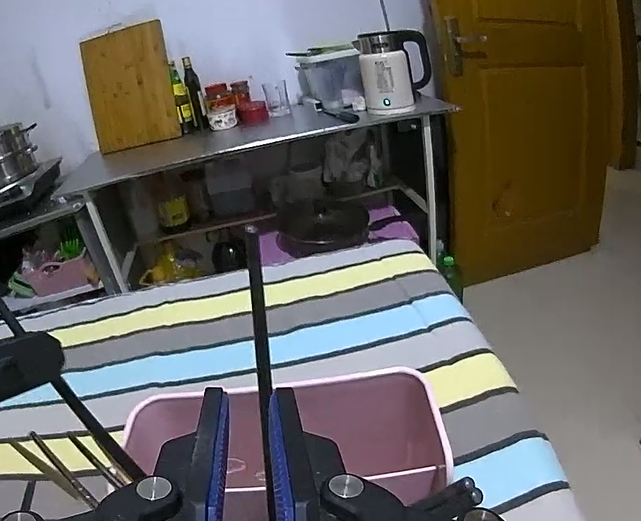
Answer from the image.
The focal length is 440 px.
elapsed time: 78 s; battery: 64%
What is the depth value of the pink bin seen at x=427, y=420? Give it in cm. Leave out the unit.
19
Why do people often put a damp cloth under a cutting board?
It keeps the board from sliding around while they chop.
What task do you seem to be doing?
Handling something at a pink bin
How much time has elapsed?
78 s
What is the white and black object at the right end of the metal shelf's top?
An electric kettle
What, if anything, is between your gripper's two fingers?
A thin black stick
